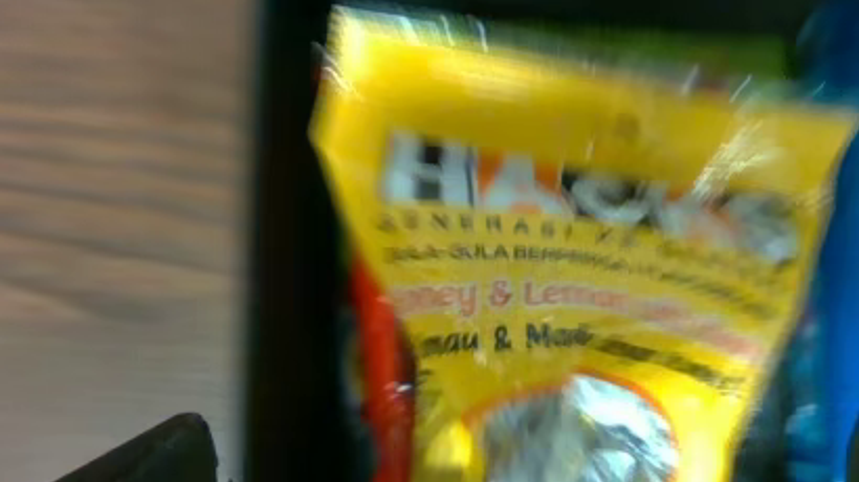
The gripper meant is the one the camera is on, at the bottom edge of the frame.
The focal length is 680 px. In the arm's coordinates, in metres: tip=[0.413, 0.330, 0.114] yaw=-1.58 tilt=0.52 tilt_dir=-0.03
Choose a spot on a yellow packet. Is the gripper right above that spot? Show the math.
Yellow packet: at (531, 239)
Where the gripper would land: (520, 405)
Gap right in the picture ~ 0.002 m
Gap up in the picture ~ 0.035 m
Picture right, in the arm's axes = (cos(yaw), sin(yaw)) = (cos(-1.58), sin(-1.58)) = (-0.009, -1.000)
Picture up, in the arm's axes = (-sin(yaw), cos(yaw)) = (1.000, -0.009)
Move = gap right * picture right + gap up * picture up = 0.002 * (-0.009, -1.000) + 0.035 * (1.000, -0.009) = (0.035, -0.002) m
New position = tip + move = (0.413, 0.330) + (0.035, -0.002) = (0.448, 0.328) m
Length of the move = sqrt(0.035**2 + (-0.002)**2) = 0.035 m
Lined up (within 0.02 m)? 0.035 >= 0.02, so no
